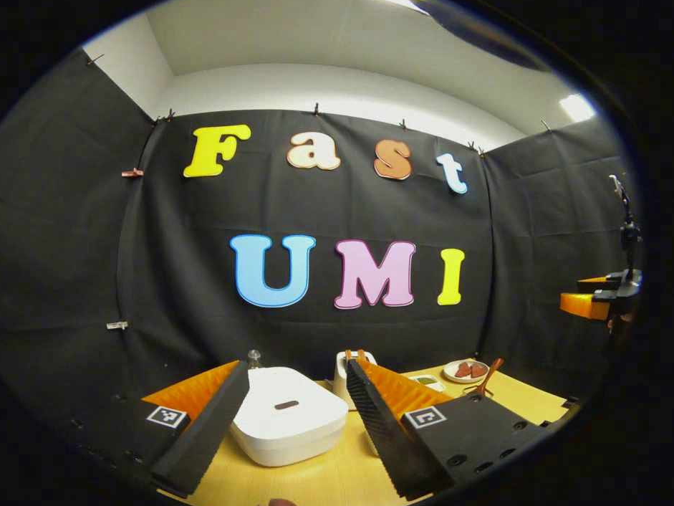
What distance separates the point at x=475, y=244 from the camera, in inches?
Roughly 42.7 inches.
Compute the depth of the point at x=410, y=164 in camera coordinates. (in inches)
I'd say 40.7 inches.
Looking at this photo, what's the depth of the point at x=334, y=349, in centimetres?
That's 87.3 centimetres.
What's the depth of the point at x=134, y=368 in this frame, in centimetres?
The point at x=134, y=368 sits about 59.0 centimetres away.
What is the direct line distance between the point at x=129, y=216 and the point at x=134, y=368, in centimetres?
I'd say 79.9 centimetres.
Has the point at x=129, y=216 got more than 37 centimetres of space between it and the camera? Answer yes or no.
yes
